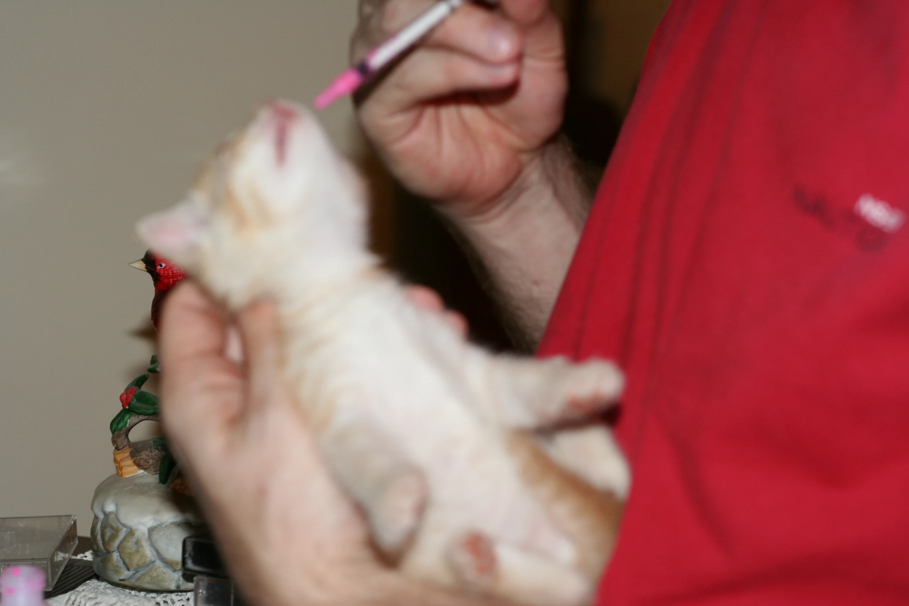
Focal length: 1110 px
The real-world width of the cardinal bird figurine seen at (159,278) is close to 4.5 centimeters.
